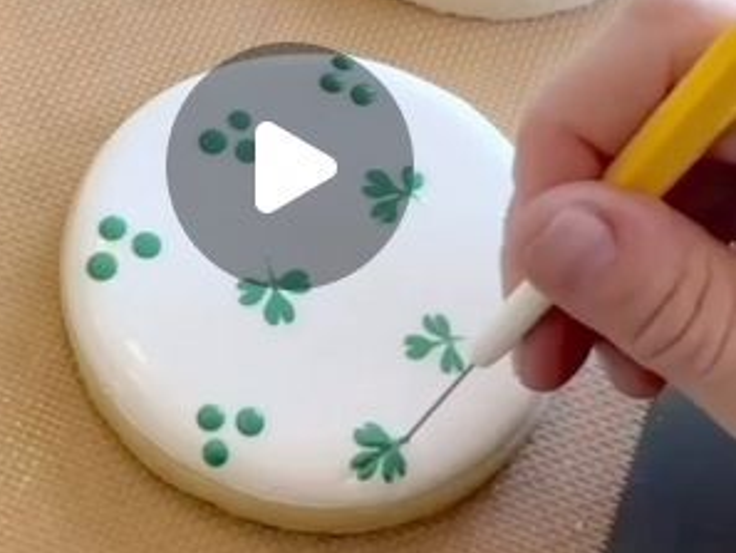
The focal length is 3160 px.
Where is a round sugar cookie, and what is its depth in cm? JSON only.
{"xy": [301, 340], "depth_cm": 51.4}
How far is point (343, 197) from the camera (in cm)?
53.2
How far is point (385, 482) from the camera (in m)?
0.503
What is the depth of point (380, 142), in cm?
53.8
